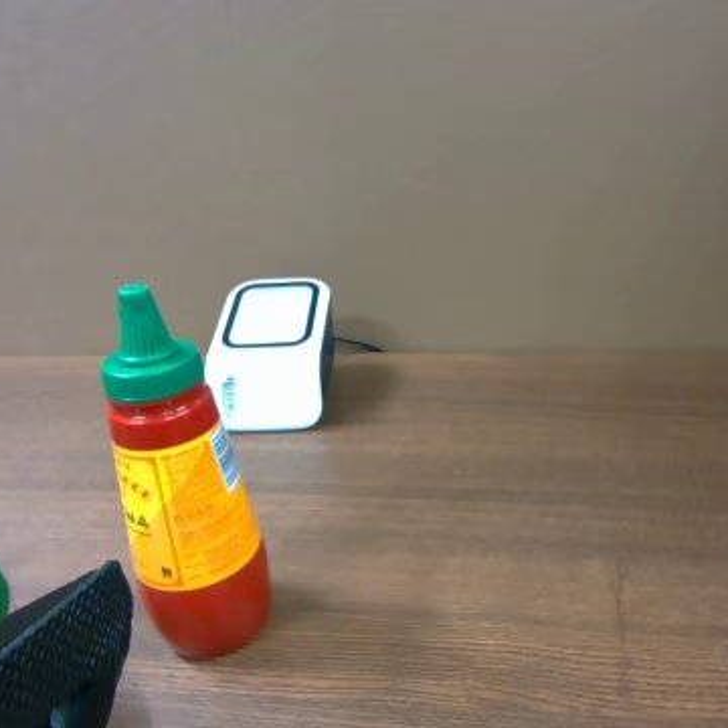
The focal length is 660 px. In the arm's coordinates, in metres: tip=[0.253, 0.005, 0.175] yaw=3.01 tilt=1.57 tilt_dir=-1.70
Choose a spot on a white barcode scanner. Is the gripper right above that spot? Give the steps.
White barcode scanner: at (271, 344)
Going straight down, the gripper lands: below the picture
Offset right in the picture ≈ -0.144 m
Offset up in the picture ≈ 0.401 m
Picture right, in the arm's axes = (cos(yaw), sin(yaw)) = (cos(3.01), sin(3.01)) = (-0.991, 0.131)
Picture up, in the arm's axes = (-sin(yaw), cos(yaw)) = (-0.131, -0.991)
Move = offset right × picture right + offset up × picture up = -0.144 × (-0.991, 0.131) + 0.401 × (-0.131, -0.991) = (0.090, -0.416) m
Goal = tip + move = (0.253, 0.005) + (0.090, -0.416) = (0.343, -0.411) m
Distance to move = √(0.090² + (-0.416)²) = 0.426 m
Lined up (within 0.02 m)? 0.426 ≥ 0.02, so no
